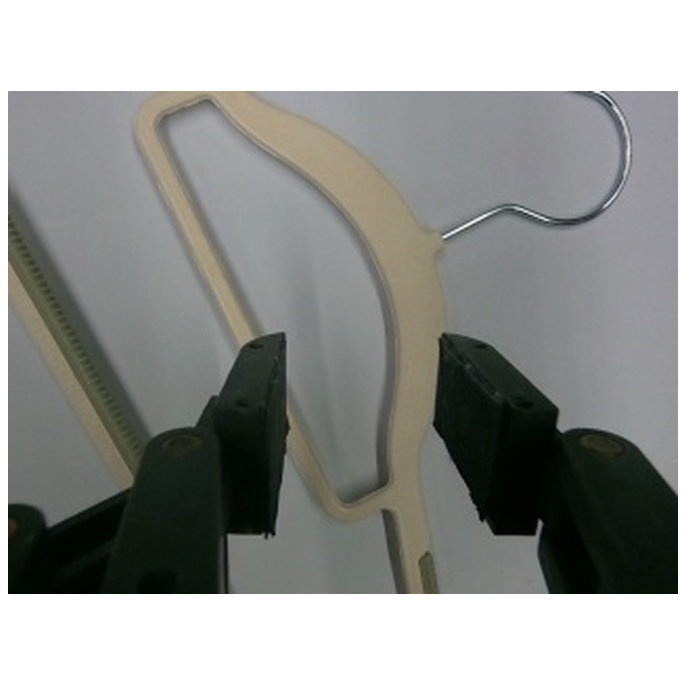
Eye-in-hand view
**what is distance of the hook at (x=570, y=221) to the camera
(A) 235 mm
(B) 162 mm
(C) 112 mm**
B

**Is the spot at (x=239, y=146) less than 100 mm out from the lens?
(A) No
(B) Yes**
A

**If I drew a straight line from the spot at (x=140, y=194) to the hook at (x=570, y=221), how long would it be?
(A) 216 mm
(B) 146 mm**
B

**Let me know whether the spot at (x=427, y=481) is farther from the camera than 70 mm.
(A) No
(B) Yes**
B

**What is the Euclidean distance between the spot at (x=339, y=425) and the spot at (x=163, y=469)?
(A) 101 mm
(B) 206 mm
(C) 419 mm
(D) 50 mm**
A

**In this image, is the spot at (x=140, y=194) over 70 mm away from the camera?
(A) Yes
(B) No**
A

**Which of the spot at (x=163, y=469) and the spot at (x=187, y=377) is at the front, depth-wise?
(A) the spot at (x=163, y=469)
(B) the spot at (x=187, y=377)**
A

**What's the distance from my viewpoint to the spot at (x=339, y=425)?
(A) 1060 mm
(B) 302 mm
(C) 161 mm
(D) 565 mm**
C

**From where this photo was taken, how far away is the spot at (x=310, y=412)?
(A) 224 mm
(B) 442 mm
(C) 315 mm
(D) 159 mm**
D

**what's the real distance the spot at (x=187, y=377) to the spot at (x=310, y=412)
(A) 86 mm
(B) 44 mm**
B

